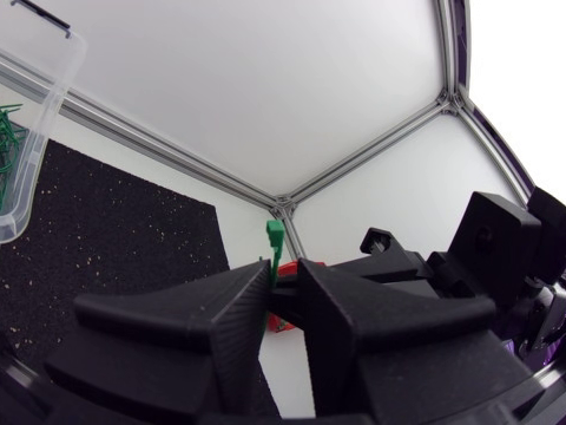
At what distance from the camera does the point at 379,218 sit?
821 millimetres

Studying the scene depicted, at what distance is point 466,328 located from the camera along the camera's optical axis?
0.037 m

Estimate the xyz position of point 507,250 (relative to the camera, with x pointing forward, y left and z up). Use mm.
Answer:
(97, -111, -22)

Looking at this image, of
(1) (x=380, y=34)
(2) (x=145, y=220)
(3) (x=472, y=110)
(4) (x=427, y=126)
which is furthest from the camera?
(4) (x=427, y=126)

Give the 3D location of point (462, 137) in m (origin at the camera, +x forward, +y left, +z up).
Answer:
(0.714, -0.596, 0.236)

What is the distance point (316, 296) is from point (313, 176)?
875mm

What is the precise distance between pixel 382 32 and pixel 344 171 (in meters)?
0.496

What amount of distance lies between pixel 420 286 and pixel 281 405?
1.706 ft

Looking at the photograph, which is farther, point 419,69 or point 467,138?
point 467,138

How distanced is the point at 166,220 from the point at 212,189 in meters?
0.240

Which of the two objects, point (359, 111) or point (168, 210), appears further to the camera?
point (359, 111)

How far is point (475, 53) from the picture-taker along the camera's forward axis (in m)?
0.466

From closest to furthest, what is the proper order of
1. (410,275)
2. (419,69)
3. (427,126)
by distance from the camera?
(410,275), (419,69), (427,126)

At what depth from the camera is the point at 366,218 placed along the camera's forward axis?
2.773 ft

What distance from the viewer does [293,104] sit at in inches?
24.17

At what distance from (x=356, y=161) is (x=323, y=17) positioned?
1.721 feet

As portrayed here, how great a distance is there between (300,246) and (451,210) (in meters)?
0.518

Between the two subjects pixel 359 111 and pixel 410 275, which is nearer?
pixel 410 275

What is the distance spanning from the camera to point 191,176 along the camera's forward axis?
645 millimetres

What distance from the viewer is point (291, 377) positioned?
0.550 m

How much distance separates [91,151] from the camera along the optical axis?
0.391 meters

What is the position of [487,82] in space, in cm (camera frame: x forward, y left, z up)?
(50.3, -56.0, 34.1)

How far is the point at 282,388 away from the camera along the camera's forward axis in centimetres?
50.0
